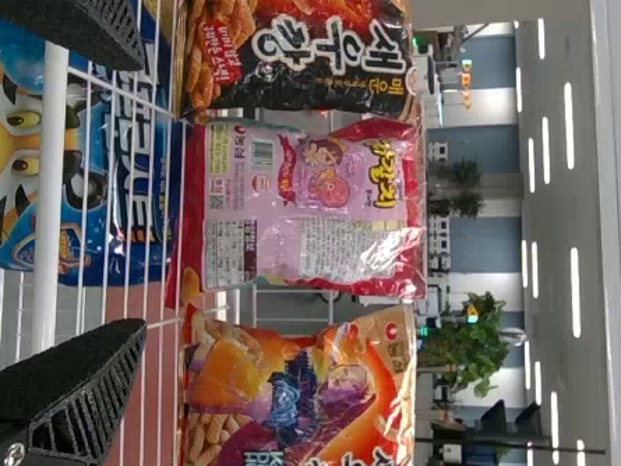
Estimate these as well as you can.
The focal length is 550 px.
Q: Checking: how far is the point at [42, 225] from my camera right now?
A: 12.2 inches
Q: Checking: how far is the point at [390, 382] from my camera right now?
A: 18.5 inches
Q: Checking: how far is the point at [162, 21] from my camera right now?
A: 18.4 inches
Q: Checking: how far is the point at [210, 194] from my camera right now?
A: 17.1 inches
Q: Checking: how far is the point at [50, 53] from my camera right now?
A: 12.2 inches
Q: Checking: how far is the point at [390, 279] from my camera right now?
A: 19.5 inches
